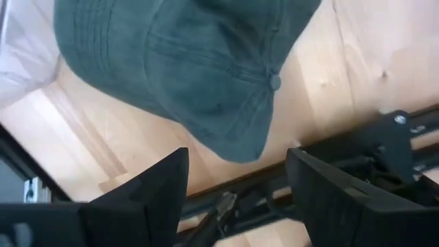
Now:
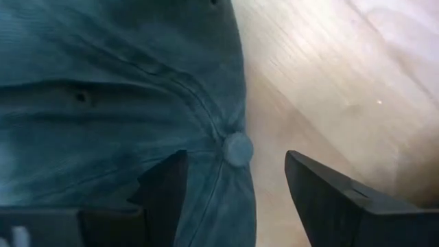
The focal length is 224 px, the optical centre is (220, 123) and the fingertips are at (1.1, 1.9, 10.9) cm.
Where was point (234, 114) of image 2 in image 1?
[278, 67]
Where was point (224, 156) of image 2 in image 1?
[269, 82]
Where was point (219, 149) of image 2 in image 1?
[266, 79]
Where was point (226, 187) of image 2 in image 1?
[263, 98]
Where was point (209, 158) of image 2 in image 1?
[259, 82]
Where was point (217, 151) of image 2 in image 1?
[265, 80]
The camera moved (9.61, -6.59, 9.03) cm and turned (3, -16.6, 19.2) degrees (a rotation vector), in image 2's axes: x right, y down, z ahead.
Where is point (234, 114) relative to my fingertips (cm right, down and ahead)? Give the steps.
In image 1: (278, 67)
Lens distortion: small
With the camera's turn undone = (278, 67) rotated by (-3, 16.6, -19.2) degrees = (329, 45)
Shift in x = 329 - 234 = 95 px
Pixels from centre = 329 - 220 = 109 px
Depth = (focal length * move right - pixels from centre * move ahead) / shift = (224 * 9.61 - 109 * 9.03) / 95 = (2152.64 - 984.27) / 95 = 1168.37 / 95 = 12.3 cm
Right of the camera = (x - centre x) * depth / focal length = (234 - 220) * 12.3 / 224 = 0.8 cm
Down from the camera = (y - centre y) * depth / focal length = (114 - 123) * 12.3 / 224 = -0.5 cm
From the fingertips = (right, down, depth) - fingertips = (0.8, -0.5, 12.3) - (1.1, 1.9, 10.9) = (-0.3, -2.4, 1.4) cm
If I closed now, would that point be between the fingertips? no
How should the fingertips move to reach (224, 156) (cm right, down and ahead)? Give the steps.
In image 1: (269, 82)
Lens distortion: small
With the camera's turn undone = (269, 82) rotated by (-3, 16.6, -19.2) degrees = (325, 64)
Shift in x = 325 - 224 = 101 px
Pixels from centre = 325 - 220 = 105 px
Depth = (focal length * move right - pixels from centre * move ahead) / shift = (224 * 9.61 - 105 * 9.03) / 101 = (2152.64 - 948.15) / 101 = 1204.49 / 101 = 11.9 cm
Right of the camera = (x - centre x) * depth / focal length = (224 - 220) * 11.9 / 224 = 0.2 cm
Down from the camera = (y - centre y) * depth / focal length = (156 - 123) * 11.9 / 224 = 1.8 cm
From the fingertips = (right, down, depth) - fingertips = (0.2, 1.8, 11.9) - (1.1, 1.9, 10.9) = (-0.9, -0.1, 1.0) cm
If I closed now, would that point be between the fingertips? maybe
